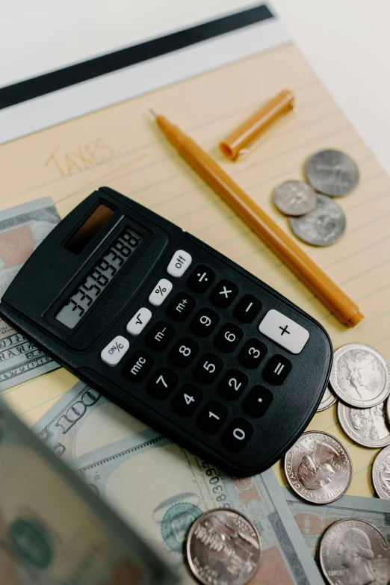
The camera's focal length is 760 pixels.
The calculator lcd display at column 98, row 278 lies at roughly 28.5cm from the camera.
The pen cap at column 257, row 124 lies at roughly 32.6cm from the camera.
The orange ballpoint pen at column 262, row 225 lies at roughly 30.8cm from the camera.
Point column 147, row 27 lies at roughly 35.3cm from the camera.
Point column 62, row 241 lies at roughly 28.7cm from the camera.
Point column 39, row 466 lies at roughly 22.2cm from the camera.
